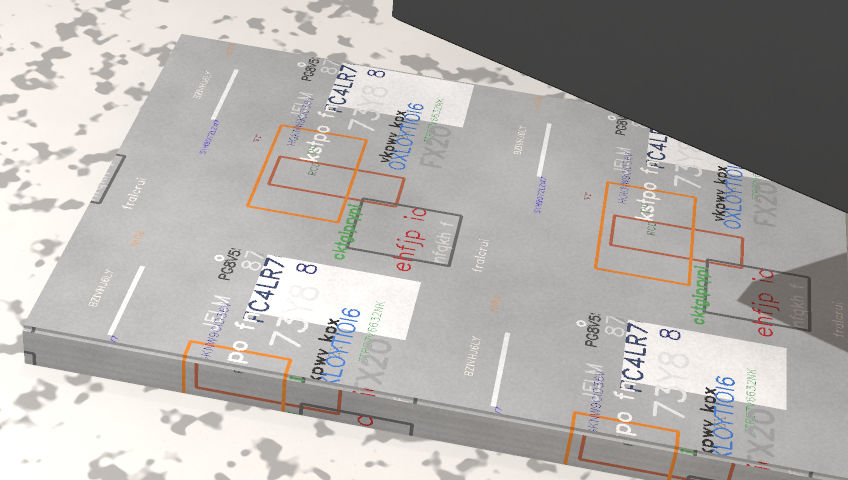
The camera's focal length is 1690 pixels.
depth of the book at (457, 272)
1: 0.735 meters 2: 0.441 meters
2
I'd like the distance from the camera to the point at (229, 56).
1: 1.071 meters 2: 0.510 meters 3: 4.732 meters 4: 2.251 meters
2
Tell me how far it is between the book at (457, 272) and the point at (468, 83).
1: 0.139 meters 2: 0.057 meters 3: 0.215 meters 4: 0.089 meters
4
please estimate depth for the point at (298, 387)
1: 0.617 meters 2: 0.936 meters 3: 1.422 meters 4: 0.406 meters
4
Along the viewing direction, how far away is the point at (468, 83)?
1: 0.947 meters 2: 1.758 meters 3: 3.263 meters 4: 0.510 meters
4
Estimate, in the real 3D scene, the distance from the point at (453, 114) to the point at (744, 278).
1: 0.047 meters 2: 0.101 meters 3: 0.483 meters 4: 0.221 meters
2
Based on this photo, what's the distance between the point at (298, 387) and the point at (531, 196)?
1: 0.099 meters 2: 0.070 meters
1
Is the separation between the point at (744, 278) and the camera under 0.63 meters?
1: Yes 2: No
1
